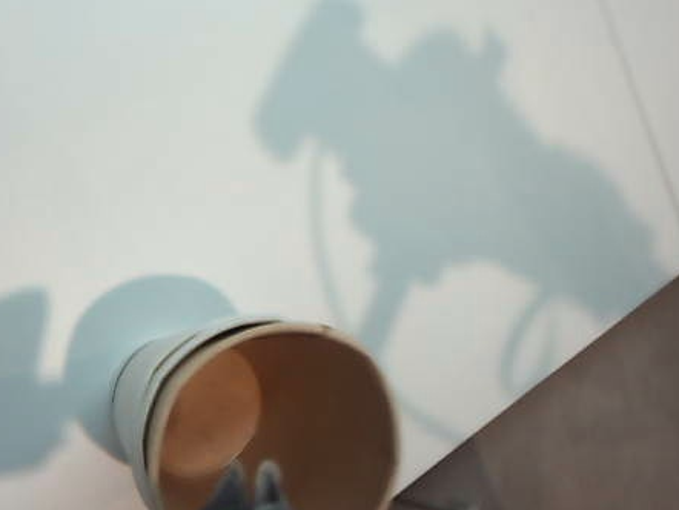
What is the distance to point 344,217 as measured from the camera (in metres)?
0.350

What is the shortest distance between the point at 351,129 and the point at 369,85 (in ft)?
0.089

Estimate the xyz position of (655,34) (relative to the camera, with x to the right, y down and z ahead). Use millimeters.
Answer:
(211, -148, 470)

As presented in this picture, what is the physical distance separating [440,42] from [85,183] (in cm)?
20.6

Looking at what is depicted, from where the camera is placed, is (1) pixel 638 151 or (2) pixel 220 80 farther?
(1) pixel 638 151

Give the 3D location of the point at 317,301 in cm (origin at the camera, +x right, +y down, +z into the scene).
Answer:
(-1.1, 2.3, 34.1)

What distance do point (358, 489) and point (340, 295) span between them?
134 mm

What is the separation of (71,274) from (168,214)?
48 mm

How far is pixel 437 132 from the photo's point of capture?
1.244 ft

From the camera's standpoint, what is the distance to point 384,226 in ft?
1.185

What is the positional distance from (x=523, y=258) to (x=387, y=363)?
108 mm

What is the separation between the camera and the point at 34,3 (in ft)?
0.918

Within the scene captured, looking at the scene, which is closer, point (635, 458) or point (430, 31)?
point (430, 31)

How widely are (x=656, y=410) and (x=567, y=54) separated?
1.186 metres

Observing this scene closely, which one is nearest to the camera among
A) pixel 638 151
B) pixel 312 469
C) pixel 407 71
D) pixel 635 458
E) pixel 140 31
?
pixel 312 469

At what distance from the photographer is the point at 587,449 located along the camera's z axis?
1324mm

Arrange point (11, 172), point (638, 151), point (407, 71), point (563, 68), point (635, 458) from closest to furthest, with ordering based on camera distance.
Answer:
point (11, 172) < point (407, 71) < point (563, 68) < point (638, 151) < point (635, 458)

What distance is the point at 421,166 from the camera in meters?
0.374

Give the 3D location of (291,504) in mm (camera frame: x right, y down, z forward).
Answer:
(-17, 84, 241)

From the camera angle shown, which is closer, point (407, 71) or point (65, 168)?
point (65, 168)

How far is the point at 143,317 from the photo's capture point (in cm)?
30.0

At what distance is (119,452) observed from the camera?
0.966 ft

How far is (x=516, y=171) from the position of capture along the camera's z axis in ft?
1.335
